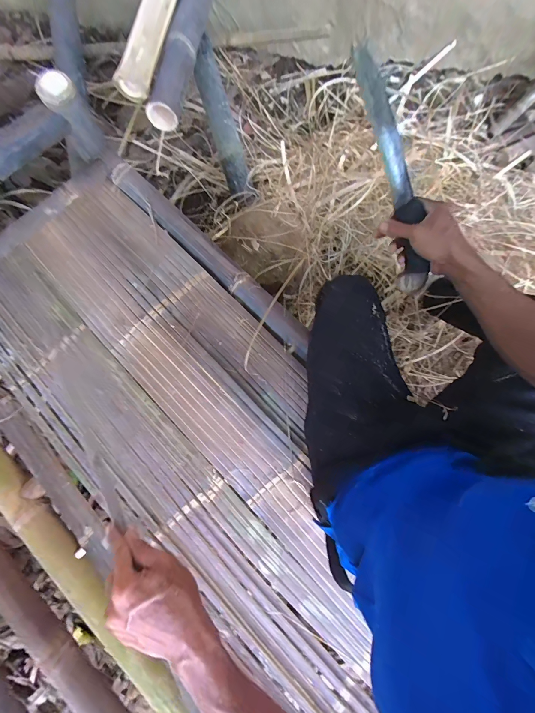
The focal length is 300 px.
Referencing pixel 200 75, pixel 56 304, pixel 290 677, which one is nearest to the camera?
pixel 290 677

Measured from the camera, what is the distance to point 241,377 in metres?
0.638

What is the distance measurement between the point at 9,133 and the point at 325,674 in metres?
1.197

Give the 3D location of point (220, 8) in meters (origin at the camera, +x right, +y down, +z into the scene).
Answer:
(-0.157, -1.175, 1.023)

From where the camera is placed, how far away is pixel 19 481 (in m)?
0.620

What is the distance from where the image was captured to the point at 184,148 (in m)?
1.086

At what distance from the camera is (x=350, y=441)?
490 mm

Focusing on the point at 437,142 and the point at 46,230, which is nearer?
the point at 46,230

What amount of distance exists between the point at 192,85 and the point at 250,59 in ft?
0.854

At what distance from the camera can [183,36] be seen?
0.804 meters

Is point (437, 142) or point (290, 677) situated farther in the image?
point (437, 142)

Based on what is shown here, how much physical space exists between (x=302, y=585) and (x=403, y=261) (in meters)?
0.610

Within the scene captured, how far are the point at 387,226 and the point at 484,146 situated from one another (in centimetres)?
98.3

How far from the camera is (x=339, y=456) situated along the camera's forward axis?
48.8cm

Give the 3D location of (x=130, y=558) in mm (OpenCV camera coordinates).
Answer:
(-157, 232, 348)

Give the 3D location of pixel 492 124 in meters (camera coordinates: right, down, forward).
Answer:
(0.808, -0.834, 1.091)

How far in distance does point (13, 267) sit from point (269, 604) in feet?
2.972

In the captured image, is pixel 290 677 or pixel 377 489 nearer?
pixel 377 489

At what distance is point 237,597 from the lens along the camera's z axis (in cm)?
55.1

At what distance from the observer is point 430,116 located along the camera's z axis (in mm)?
1105

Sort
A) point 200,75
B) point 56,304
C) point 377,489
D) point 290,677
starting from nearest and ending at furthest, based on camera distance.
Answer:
1. point 377,489
2. point 290,677
3. point 56,304
4. point 200,75

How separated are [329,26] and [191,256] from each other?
996 millimetres

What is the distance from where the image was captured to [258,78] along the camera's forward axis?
1136 millimetres
